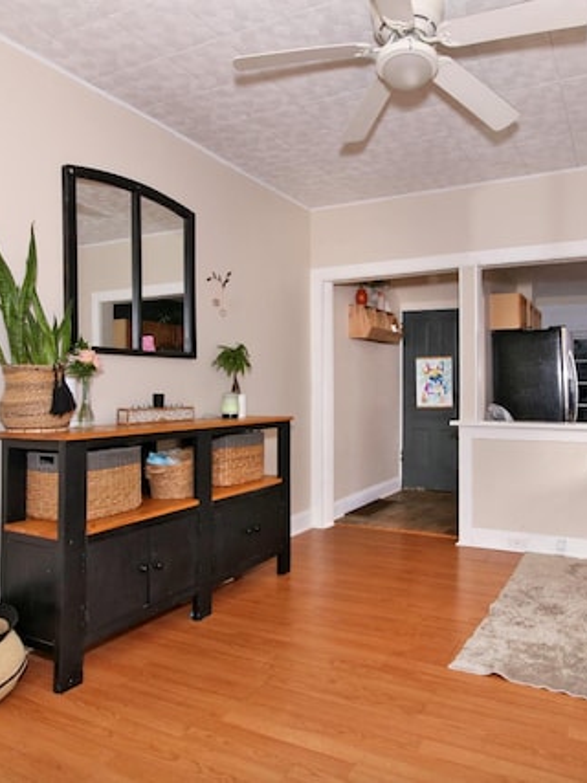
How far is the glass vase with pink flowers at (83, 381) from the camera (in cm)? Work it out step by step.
Endpoints: (83, 340), (83, 427)
True span ≈ 38.5 cm
Span in the image = 427 - 340 = 87 px
Focal length ≈ 540 px
Distance = focal length · true span / span in the image = 540 · 38.5 / 87 = 239.0 cm
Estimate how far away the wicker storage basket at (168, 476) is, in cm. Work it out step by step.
Endpoints: (168, 448), (168, 500)
True span ≈ 25.1 cm
Span in the image = 500 - 448 = 52 px
Distance = focal length · true span / span in the image = 540 · 25.1 / 52 = 260.7 cm
